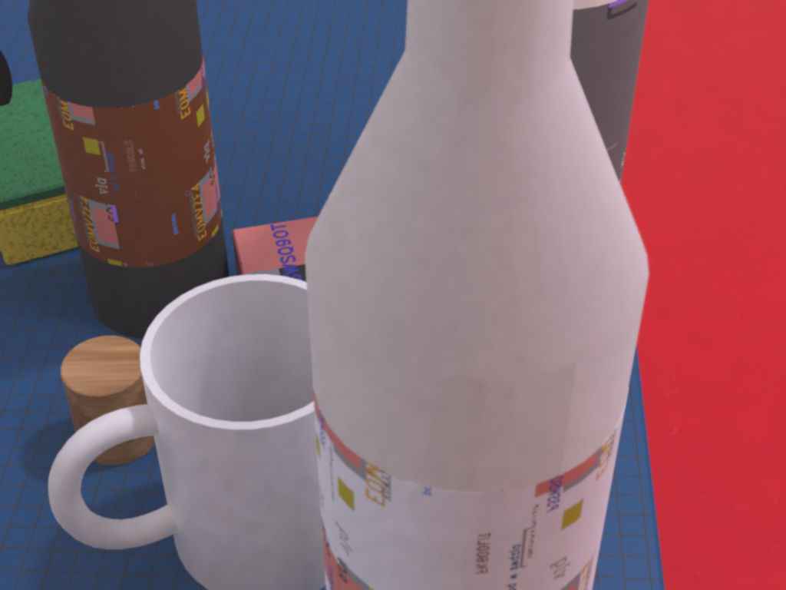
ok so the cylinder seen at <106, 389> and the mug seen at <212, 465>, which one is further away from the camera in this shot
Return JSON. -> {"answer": "cylinder"}
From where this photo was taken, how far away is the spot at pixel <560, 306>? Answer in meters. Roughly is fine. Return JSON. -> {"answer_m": 0.25}
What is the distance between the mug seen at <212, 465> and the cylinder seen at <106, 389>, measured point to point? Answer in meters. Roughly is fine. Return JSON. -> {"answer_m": 0.08}
